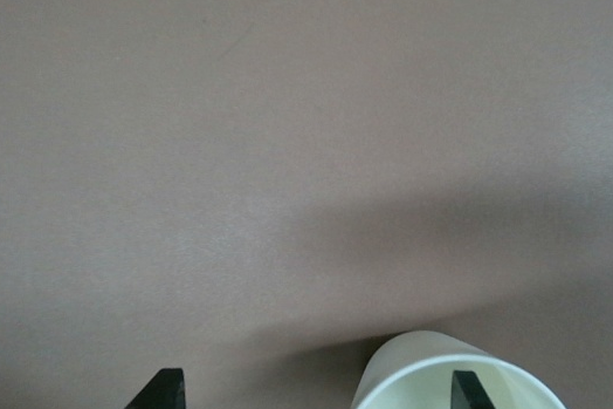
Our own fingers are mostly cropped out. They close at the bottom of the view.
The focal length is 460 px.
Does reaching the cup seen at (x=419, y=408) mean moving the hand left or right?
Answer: Right
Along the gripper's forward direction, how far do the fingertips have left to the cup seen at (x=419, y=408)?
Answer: 48mm
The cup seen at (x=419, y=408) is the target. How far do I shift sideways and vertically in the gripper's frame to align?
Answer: 45mm to the right; 30mm down
